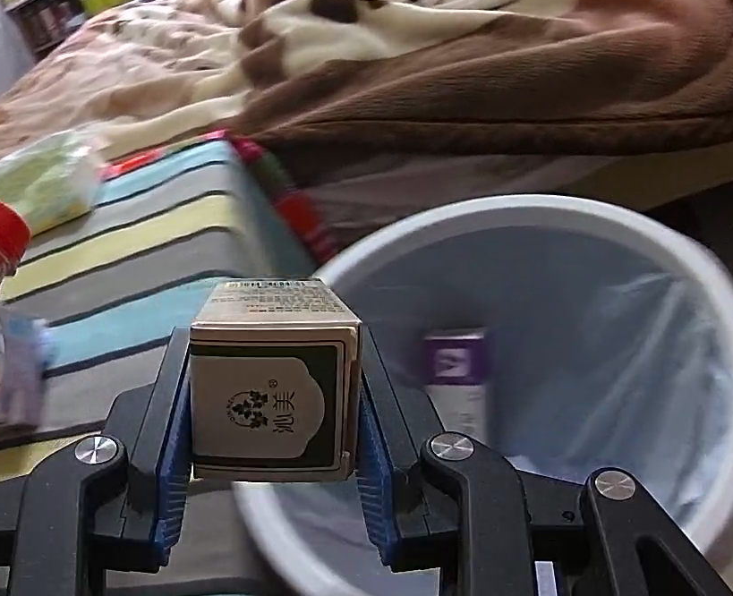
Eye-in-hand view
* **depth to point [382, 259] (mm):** 311
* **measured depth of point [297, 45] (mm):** 664
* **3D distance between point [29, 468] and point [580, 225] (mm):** 329
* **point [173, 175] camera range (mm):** 453
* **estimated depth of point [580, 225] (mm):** 286
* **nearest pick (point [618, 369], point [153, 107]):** point [618, 369]
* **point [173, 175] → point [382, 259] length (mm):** 243
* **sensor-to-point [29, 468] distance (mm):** 253
